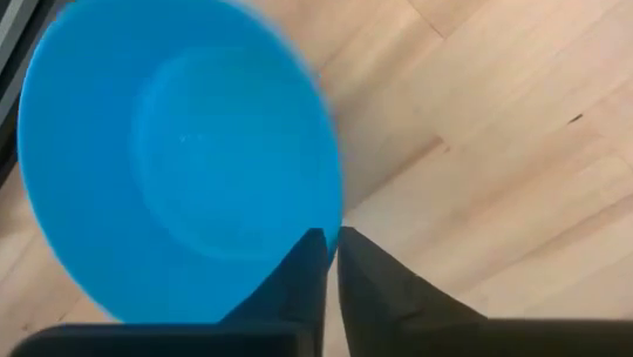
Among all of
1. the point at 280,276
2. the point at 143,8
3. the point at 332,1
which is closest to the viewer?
the point at 280,276

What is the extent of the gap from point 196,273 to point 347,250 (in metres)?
0.087

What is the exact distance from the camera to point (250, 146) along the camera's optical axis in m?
0.144

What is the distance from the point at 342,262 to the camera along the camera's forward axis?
0.094 m

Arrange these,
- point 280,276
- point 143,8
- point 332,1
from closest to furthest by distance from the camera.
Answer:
point 280,276
point 143,8
point 332,1

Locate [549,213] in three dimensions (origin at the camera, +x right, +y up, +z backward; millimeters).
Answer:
(78, -12, -131)

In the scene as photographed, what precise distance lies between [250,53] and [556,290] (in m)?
0.135

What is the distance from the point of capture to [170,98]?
0.143m

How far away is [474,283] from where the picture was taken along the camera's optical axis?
143mm

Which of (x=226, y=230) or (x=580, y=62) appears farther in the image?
(x=226, y=230)

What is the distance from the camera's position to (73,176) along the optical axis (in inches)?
5.39

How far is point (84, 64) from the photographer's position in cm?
12.0

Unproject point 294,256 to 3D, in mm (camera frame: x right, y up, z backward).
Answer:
(-5, -17, -84)

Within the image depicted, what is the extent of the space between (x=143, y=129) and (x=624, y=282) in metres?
0.180

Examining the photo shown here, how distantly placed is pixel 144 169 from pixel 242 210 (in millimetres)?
45

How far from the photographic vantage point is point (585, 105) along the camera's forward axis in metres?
0.122

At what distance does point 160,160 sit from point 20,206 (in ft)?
0.371

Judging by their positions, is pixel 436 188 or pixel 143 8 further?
pixel 436 188

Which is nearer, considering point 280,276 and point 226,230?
point 280,276

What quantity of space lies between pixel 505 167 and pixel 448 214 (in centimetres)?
2.5

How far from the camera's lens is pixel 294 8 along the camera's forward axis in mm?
139

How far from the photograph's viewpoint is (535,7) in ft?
0.393

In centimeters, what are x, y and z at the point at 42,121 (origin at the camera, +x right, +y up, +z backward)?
(-9.4, 1.9, -12.4)
